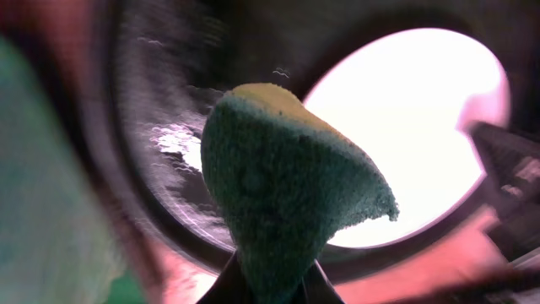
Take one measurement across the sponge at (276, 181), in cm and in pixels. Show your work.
Actual span ≈ 3.9 cm
Edges: (225, 221), (340, 133)
Apparent span = √((340 - 225)² + (221 - 133)²) = 145 px
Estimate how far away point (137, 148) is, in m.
0.185
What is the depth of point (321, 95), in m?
0.197
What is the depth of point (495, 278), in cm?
39.5
